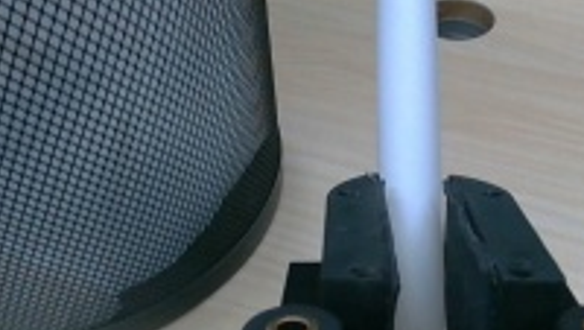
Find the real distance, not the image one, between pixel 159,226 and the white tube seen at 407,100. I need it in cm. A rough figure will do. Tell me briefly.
I'd say 16 cm.
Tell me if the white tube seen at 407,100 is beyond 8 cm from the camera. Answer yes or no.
yes
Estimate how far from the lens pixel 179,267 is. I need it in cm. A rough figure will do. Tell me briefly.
About 27 cm.
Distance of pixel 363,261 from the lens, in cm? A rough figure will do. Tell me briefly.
Depth: 8 cm.
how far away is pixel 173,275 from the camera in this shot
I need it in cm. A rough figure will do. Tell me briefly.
That's 26 cm.
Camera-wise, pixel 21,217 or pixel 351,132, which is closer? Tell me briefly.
It looks like pixel 21,217 is nearer.
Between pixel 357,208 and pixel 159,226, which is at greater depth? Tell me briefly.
I think pixel 159,226.
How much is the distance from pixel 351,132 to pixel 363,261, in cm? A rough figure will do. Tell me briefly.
About 27 cm, straight-line.
